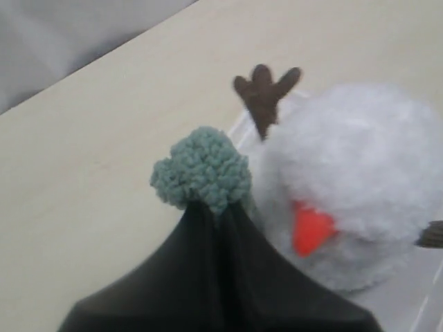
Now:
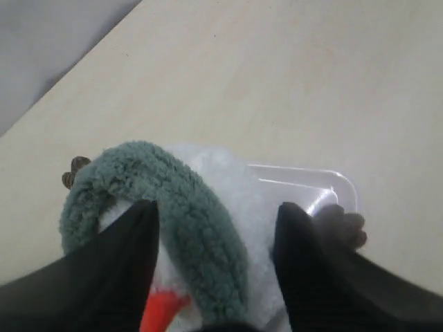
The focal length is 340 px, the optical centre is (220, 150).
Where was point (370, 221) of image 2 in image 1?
out of view
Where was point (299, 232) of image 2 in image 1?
on the gripper
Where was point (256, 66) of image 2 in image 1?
[428, 33]
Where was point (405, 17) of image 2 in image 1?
out of view
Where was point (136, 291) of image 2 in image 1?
on the gripper
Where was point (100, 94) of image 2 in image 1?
[252, 14]
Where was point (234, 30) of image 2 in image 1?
out of view
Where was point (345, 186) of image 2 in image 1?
out of view
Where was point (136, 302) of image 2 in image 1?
on the gripper
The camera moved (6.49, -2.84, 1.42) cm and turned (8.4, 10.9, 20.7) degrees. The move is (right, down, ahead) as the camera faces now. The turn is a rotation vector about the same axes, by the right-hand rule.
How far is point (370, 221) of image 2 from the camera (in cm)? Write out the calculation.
In image 1: out of view, so can't triangulate
Depth ~ 33.0 cm
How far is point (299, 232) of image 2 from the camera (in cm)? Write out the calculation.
In image 1: it moves with the camera, so can't triangulate
Depth ~ 9.6 cm
